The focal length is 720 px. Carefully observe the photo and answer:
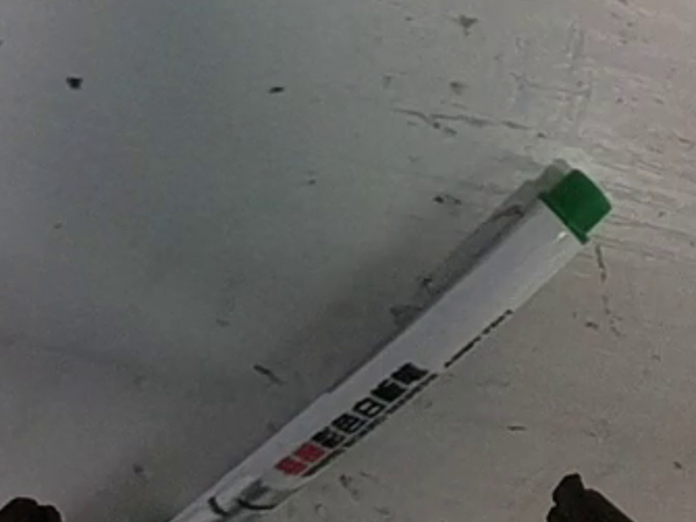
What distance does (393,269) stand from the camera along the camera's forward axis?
121mm

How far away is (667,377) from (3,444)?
0.436 feet

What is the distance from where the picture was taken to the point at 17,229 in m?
0.125

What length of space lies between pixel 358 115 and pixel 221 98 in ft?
0.076

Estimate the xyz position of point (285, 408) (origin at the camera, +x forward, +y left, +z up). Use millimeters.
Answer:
(129, 11, -27)

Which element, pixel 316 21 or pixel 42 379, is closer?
pixel 316 21

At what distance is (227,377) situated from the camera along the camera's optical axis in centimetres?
12.8

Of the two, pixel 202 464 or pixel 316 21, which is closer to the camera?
pixel 316 21

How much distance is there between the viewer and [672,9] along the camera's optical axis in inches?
4.19

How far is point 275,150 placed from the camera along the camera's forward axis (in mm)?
117

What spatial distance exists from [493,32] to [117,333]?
0.085 metres

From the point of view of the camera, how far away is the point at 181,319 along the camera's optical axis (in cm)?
12.6

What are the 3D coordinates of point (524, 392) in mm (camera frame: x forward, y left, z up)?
(124, -31, -24)

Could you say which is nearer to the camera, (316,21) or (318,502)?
(316,21)

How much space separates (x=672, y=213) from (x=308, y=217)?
6.3cm

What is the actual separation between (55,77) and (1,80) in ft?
0.038

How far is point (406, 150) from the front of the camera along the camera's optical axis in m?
0.116

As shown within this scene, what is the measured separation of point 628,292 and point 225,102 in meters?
0.076

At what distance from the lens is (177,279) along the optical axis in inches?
4.90

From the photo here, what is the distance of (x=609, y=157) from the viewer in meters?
0.113

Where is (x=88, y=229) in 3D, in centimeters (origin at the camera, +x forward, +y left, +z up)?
(12.4, 4.7, 0.5)
